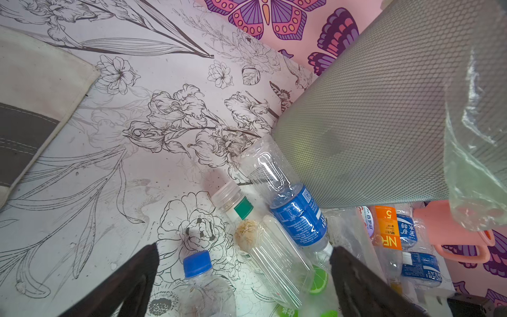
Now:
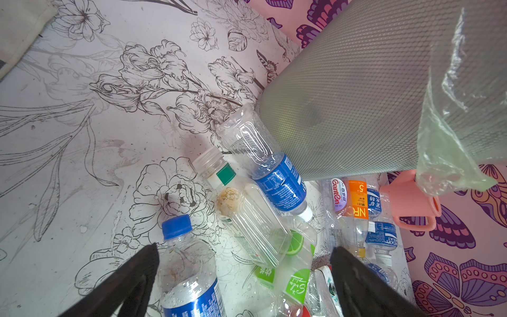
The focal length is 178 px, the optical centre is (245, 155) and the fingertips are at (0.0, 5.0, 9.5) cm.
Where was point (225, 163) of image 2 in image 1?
[243, 196]
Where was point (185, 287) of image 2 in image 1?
out of view
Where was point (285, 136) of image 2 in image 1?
[303, 164]
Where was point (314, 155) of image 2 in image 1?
[333, 184]
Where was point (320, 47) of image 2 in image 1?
[331, 80]
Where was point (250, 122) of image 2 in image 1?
[268, 153]
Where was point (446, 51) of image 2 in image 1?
[462, 88]
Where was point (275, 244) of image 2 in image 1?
[296, 281]
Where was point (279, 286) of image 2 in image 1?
out of view
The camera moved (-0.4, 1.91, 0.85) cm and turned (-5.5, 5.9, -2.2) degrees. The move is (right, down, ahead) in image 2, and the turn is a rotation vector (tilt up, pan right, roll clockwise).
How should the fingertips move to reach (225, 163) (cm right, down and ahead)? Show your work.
Match in image 1: (243, 196)
Lens distortion: small, but non-square pixels can throw off triangulation
Depth ≈ 23.7 cm
Right of the camera = (x - centre x) * depth / focal length = (225 - 245) * 23.7 / 178 = -2.7 cm
Down from the camera = (y - centre y) * depth / focal length = (163 - 155) * 23.7 / 178 = 1.1 cm
From the fingertips = (right, down, depth) - fingertips = (-2.7, 1.1, 23.7) - (0.0, 5.0, 9.5) = (-2.7, -3.9, 14.2) cm
If I closed now, would that point be between the fingertips? no
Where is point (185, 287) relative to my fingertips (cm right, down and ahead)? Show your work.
Match in image 1: out of view, so can't triangulate
Depth ≈ 16.3 cm
Right of the camera ≈ -5.4 cm
Down from the camera ≈ 11.3 cm
From the fingertips = (right, down, depth) - fingertips = (-5.4, 11.3, 16.3) - (0.0, 5.0, 9.5) = (-5.4, 6.3, 6.8) cm
If I closed now, would that point be between the fingertips? no
